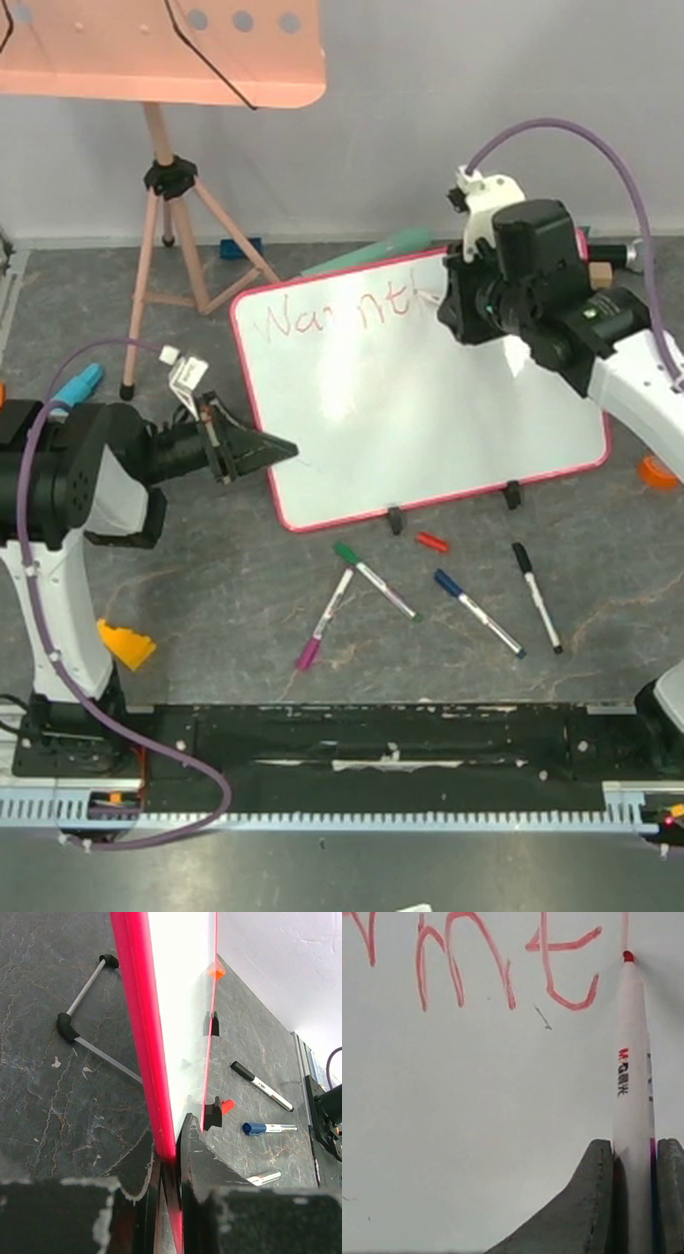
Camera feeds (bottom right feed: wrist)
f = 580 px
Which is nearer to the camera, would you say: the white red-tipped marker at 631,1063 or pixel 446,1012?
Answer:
The white red-tipped marker at 631,1063.
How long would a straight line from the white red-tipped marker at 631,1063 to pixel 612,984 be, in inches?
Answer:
2.1 in.
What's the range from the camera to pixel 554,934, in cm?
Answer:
18.9 cm.
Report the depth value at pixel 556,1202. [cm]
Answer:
10.0 cm.
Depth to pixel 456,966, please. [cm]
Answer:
21.6 cm.
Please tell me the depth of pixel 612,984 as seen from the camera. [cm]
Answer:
19.0 cm.
